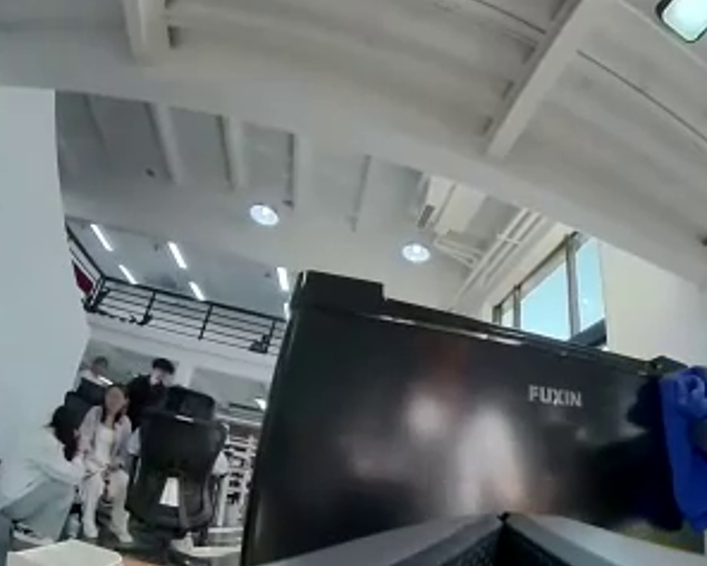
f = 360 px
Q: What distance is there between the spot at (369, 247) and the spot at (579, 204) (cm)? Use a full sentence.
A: The vector from the spot at (369, 247) to the spot at (579, 204) has a length of 432.7 cm.
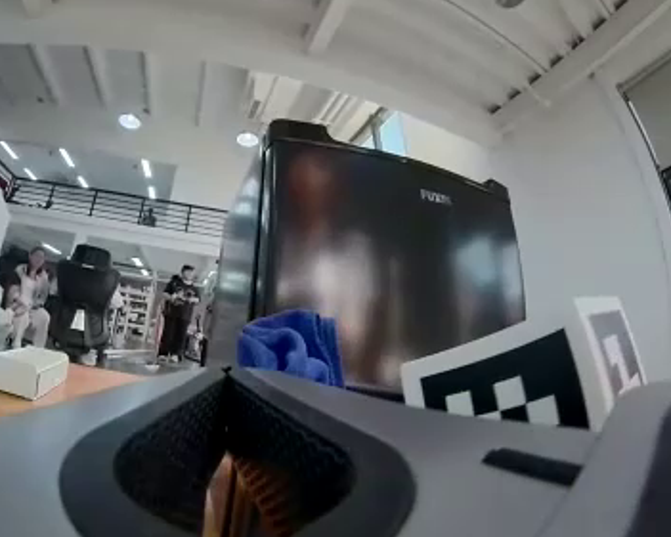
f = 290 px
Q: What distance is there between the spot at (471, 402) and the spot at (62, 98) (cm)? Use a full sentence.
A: The vector from the spot at (471, 402) to the spot at (62, 98) has a length of 618.3 cm.
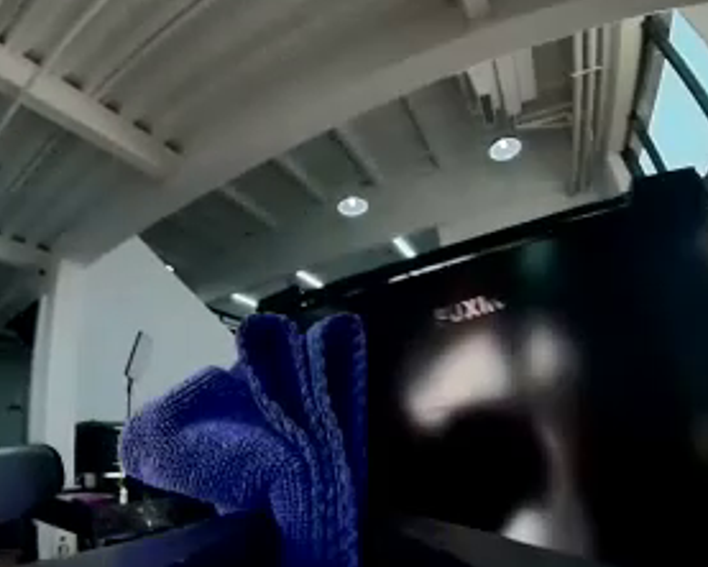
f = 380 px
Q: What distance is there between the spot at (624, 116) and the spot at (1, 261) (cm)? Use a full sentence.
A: The vector from the spot at (624, 116) to the spot at (1, 261) has a length of 758.1 cm.
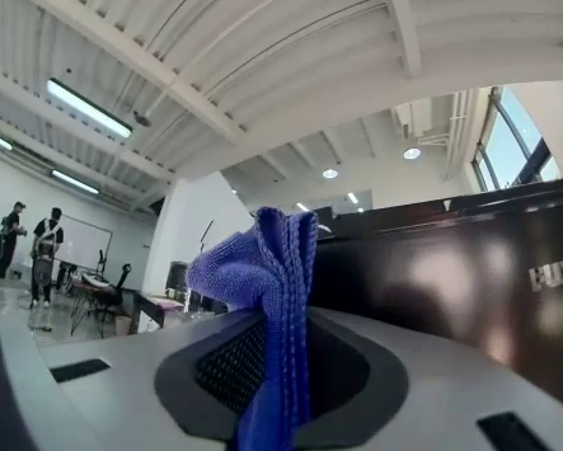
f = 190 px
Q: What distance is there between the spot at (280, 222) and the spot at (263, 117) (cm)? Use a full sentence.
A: The vector from the spot at (280, 222) to the spot at (263, 117) has a length of 224.7 cm.
